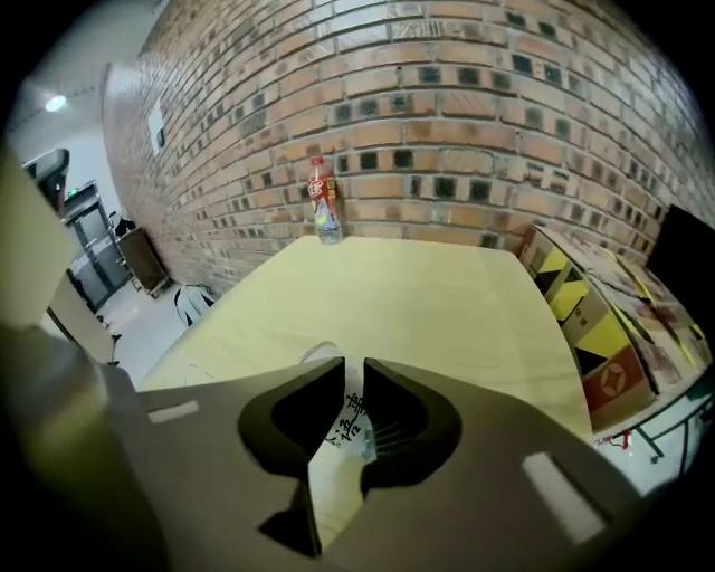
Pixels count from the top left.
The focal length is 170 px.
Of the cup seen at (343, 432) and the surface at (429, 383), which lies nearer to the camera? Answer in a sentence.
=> That's the surface at (429, 383).
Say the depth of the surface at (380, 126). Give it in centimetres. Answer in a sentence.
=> It's 27.6 centimetres away.
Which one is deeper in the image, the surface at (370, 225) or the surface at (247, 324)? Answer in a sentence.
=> I think the surface at (370, 225).
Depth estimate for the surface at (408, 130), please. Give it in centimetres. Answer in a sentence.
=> The camera is 26.4 centimetres from the surface at (408, 130).
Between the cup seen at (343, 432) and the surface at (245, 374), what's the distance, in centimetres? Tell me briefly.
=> Roughly 13.1 centimetres.
